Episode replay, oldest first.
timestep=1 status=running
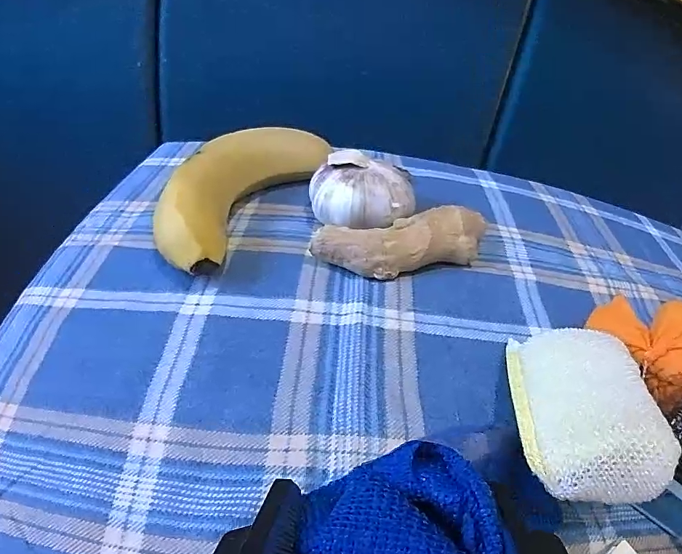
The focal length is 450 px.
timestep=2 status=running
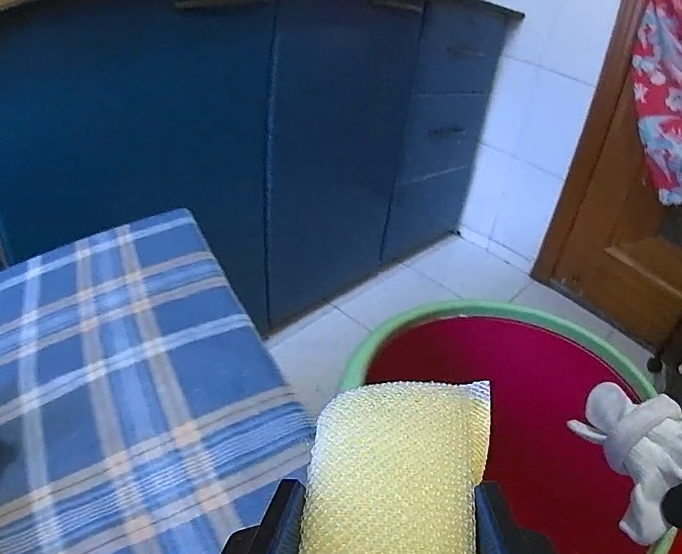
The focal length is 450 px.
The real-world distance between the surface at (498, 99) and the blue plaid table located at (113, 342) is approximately 1257 millimetres.
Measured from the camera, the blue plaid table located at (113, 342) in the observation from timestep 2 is 255 millimetres away.
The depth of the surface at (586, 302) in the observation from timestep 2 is 1228 millimetres.
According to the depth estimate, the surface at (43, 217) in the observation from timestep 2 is 514 millimetres from the camera.
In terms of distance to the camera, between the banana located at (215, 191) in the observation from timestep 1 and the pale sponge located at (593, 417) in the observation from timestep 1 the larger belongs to the banana.
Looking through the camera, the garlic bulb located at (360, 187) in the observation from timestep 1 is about 220 millimetres away.
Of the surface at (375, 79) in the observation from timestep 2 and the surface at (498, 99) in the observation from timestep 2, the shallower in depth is the surface at (375, 79) in the observation from timestep 2.
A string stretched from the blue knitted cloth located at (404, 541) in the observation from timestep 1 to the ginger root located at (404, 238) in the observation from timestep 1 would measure 144 millimetres.
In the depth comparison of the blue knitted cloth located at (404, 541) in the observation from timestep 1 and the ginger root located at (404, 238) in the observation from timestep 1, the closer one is the blue knitted cloth.
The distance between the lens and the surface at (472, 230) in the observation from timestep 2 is 1450 millimetres.
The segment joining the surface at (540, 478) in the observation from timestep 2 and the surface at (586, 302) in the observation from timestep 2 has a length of 1026 millimetres.
